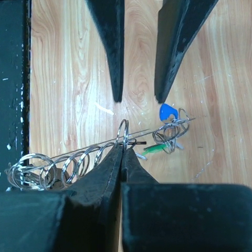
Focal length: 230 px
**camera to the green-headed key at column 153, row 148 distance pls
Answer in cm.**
Around 31.0 cm

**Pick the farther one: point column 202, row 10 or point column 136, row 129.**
Point column 136, row 129

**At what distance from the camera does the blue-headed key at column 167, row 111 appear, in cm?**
Around 31.8 cm

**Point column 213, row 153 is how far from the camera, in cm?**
Around 30.2 cm

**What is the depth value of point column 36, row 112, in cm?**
Around 33.5 cm

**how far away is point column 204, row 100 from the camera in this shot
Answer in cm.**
Around 31.6 cm

